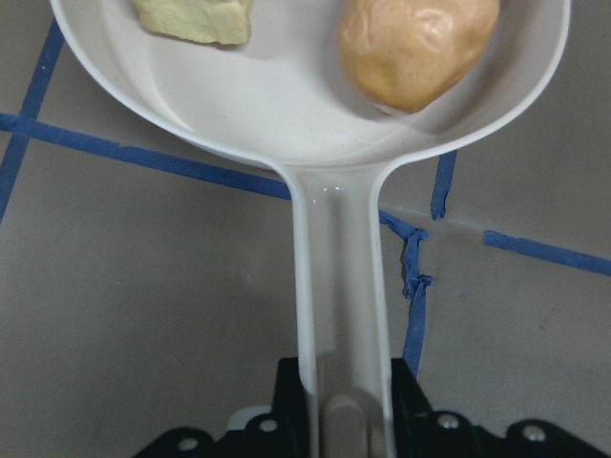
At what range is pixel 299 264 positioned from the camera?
5.64 inches

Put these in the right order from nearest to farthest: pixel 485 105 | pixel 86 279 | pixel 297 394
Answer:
pixel 297 394
pixel 485 105
pixel 86 279

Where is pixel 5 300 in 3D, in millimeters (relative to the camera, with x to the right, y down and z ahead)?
(-158, 36, 230)

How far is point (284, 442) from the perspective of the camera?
10.6 centimetres

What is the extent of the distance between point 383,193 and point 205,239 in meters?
0.105

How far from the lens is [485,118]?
0.184 metres

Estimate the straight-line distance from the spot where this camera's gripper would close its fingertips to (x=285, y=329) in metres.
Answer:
0.085

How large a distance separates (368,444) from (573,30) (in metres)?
0.295

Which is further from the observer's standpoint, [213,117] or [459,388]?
[459,388]

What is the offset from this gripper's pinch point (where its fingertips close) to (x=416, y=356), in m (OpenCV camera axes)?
(0.048, 0.012, 0.085)

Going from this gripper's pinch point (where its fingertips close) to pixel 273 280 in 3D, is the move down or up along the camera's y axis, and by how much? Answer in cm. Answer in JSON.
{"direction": "up", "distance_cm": 3.0}

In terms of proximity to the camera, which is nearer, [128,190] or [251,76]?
[251,76]

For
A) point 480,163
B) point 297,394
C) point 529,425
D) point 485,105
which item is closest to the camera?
point 529,425

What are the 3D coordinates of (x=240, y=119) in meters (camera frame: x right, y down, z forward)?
(-0.033, -0.053, 0.212)

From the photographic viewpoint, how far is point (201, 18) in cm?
20.9

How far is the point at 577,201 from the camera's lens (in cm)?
27.0

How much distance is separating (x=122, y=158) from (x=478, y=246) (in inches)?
8.26

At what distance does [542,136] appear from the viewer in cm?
27.5

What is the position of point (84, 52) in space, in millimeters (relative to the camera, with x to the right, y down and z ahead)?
(-84, -67, 167)

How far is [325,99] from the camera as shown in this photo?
0.220m

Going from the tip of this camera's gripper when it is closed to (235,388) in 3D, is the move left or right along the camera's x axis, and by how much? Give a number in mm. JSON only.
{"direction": "left", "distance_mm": 51}

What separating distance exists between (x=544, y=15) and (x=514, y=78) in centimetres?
3.1

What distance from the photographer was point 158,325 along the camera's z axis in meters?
0.236

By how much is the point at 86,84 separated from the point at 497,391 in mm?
290

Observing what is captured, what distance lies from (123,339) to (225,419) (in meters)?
0.068

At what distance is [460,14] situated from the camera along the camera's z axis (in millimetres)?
189
